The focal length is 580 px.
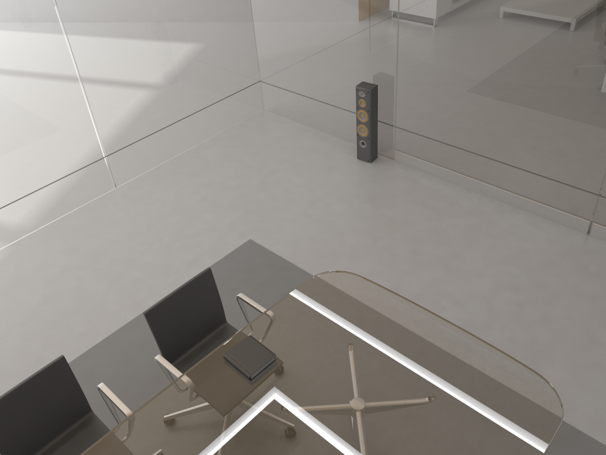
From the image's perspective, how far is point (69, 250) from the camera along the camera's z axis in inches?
178

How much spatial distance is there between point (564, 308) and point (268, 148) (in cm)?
299

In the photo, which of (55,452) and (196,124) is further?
(196,124)

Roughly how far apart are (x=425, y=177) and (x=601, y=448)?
8.44 ft

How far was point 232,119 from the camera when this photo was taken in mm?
5920

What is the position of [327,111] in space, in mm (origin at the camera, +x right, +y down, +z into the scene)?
(235, -1100, 5507)

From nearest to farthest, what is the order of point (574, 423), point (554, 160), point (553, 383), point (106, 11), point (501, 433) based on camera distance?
point (501, 433) < point (574, 423) < point (553, 383) < point (554, 160) < point (106, 11)

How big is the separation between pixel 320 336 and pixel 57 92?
10.1 feet

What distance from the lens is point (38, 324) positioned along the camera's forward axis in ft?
12.8

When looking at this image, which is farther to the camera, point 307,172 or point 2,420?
point 307,172

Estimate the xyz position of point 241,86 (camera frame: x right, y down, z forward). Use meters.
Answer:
(-0.62, -1.43, 5.84)

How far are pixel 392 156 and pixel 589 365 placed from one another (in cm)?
249

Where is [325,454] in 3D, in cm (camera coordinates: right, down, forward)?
(9, 87, 224)

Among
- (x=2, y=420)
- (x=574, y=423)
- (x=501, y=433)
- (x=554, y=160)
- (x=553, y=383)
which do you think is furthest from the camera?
(x=554, y=160)

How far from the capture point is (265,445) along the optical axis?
2285 mm

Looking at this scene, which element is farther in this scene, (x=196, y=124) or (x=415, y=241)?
(x=196, y=124)

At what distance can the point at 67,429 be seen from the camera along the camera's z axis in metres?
2.73

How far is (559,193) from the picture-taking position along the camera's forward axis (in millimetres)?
4226

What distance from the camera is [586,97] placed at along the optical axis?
3.75m

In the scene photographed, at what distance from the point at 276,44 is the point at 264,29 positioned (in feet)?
0.61

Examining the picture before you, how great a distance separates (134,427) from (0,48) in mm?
3014

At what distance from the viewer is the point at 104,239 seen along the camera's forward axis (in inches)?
181

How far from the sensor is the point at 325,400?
7.96 feet
